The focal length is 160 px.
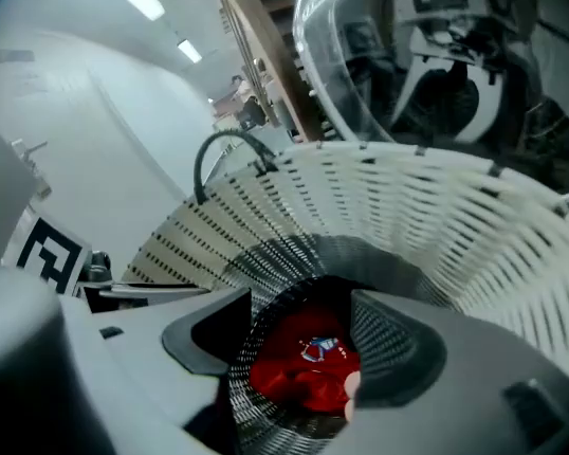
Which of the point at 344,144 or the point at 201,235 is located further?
the point at 201,235

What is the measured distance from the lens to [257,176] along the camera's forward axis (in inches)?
7.09

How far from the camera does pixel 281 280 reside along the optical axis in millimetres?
357

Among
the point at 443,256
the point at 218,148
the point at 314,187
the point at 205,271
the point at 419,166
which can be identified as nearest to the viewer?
the point at 419,166

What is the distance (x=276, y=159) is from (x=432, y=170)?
13.5 cm

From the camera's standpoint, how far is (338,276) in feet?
1.063

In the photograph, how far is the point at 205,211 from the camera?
23.3cm

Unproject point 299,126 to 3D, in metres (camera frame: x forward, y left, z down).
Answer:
(1.073, -0.106, -0.769)

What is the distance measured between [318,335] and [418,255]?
0.870 feet

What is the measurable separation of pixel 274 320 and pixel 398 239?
1.096 feet

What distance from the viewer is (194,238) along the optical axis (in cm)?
25.1

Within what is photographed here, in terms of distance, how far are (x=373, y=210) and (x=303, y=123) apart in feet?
3.855

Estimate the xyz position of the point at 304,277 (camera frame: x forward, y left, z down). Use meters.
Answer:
(0.363, -0.044, 0.117)

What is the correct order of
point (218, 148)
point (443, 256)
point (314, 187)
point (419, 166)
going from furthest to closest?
point (218, 148), point (314, 187), point (443, 256), point (419, 166)

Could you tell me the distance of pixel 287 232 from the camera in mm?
254

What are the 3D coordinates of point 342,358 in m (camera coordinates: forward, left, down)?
(0.242, -0.101, 0.246)

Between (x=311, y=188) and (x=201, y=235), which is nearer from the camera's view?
(x=311, y=188)

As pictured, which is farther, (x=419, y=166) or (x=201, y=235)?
(x=201, y=235)

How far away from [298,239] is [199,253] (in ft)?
0.570

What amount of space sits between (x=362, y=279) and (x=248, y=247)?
8.73 inches

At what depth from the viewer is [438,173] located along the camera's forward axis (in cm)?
6.5

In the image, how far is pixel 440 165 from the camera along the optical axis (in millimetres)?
62

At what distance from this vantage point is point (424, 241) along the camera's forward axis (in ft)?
0.351
